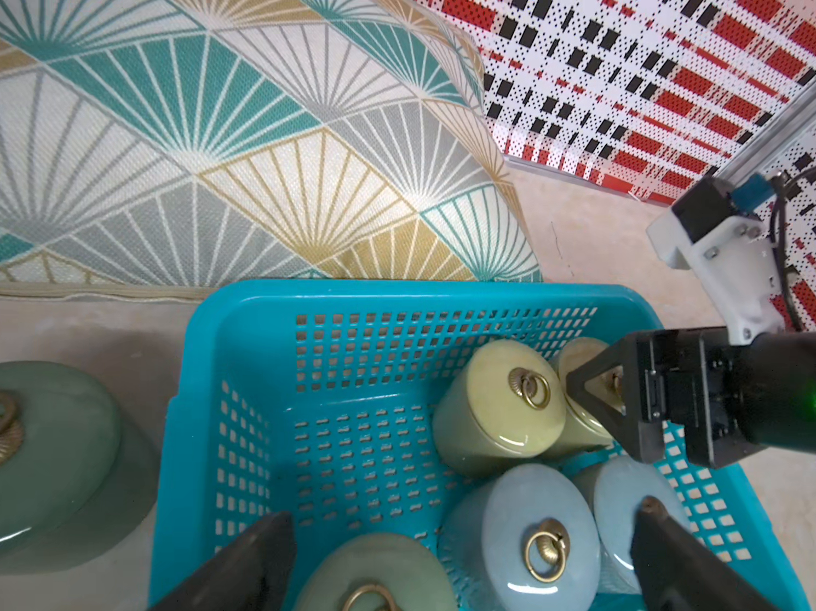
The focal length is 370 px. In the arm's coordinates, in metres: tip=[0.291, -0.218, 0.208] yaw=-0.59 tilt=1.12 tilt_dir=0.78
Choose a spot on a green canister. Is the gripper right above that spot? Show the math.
Green canister: pixel (374, 594)
Where the gripper would land: (377, 563)
Gap right in the image ≈ 0.000 m
Gap up in the image ≈ -0.011 m
Image right, in the arm's axes = (cos(yaw), sin(yaw)) = (cos(-0.59), sin(-0.59)) = (0.831, -0.556)
Image up, in the arm's axes = (-sin(yaw), cos(yaw)) = (0.556, 0.831)
Move = gap right × image right + gap up × image up = 0.000 × (0.831, -0.556) + (-0.011) × (0.556, 0.831) = (-0.006, -0.009) m
New position = tip + move = (0.291, -0.218) + (-0.006, -0.009) = (0.285, -0.227) m
Length of the move = √((-0.006)² + (-0.009)²) = 0.011 m
Lined up (within 0.02 m)? 0.011 < 0.02, so yes
